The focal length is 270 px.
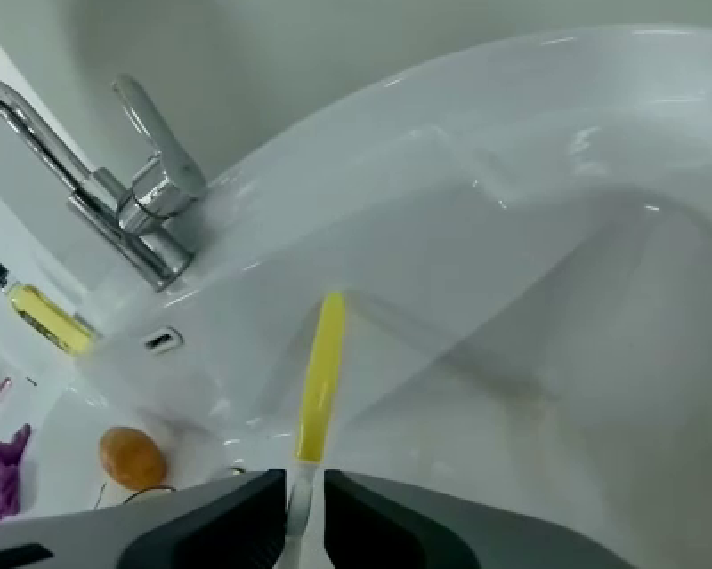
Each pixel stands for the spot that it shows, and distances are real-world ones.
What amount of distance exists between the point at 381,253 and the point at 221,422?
20.4 cm

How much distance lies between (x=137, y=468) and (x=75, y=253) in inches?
12.63

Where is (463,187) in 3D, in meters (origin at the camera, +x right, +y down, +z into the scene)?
(0.042, -0.038, 0.102)

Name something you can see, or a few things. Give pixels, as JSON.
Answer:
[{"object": "brush", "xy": [317, 379]}]

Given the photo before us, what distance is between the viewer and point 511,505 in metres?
0.111

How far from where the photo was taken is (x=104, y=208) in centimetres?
14.7

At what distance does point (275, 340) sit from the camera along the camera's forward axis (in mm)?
147

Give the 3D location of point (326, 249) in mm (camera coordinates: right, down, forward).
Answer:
(-13, -15, 119)

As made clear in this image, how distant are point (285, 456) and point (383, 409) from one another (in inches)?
3.62

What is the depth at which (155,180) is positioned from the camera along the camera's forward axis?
5.69 inches

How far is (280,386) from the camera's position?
0.536 feet

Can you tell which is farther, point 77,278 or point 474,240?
point 77,278

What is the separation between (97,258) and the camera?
0.286m

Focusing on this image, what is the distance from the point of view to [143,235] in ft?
0.553

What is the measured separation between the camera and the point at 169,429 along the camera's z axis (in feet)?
0.742

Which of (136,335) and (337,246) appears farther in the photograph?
(136,335)

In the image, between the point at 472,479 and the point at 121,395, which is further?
the point at 121,395

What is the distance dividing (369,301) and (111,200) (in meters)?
0.196
